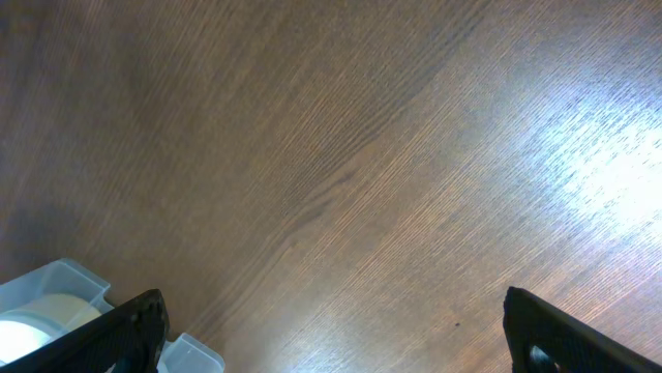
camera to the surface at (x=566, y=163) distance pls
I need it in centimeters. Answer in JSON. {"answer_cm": 29.3}
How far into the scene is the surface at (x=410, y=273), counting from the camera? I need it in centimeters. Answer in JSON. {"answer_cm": 34.4}
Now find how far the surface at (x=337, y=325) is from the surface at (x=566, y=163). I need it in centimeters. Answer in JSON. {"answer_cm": 27.8}
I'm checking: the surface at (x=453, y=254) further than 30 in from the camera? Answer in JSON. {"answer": false}
